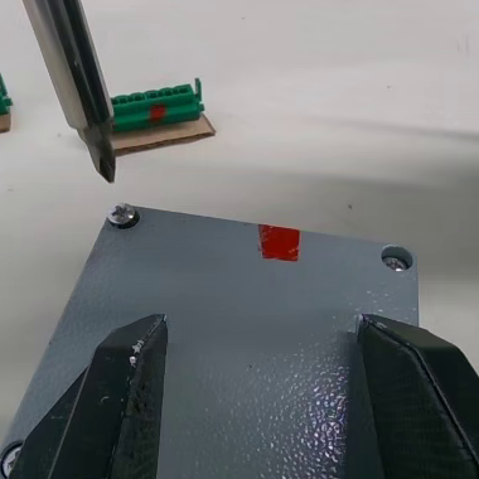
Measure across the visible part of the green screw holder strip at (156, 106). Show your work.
Actual size ≈ 1.5 cm
Edge pixels: (154, 90), (160, 124)
Size in the image = √((160 - 154)² + (124 - 90)²) = 35 px
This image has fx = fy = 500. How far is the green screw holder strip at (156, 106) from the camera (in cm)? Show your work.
Distance = focal length × actual size / size in the image = 500 × 1.5 / 35 = 21.4 cm
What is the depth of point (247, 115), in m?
0.25
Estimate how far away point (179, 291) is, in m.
0.12
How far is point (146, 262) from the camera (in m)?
0.12
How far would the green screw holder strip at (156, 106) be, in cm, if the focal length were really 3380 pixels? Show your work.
Distance = focal length × actual size / size in the image = 3380 × 1.5 / 35 = 144.9 cm
